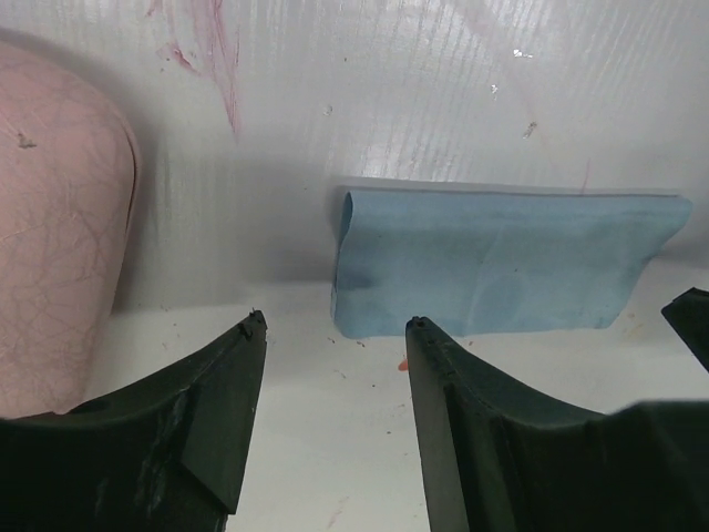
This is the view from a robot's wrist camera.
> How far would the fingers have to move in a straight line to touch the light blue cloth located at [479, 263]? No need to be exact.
6 cm.
